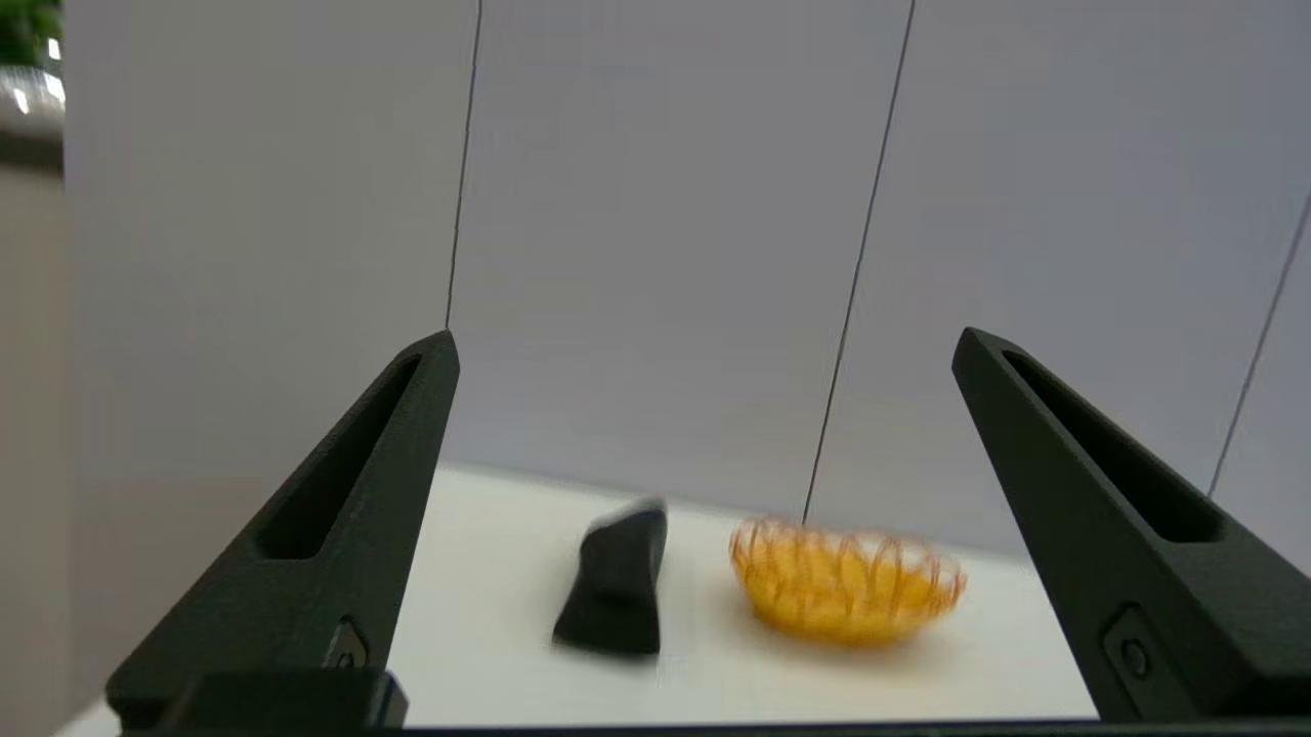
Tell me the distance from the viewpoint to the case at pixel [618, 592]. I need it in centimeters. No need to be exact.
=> 44cm
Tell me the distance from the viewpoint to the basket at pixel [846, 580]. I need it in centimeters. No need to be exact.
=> 54cm
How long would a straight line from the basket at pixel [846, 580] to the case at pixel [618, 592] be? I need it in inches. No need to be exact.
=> 8in
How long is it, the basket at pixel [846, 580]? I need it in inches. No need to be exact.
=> 7in
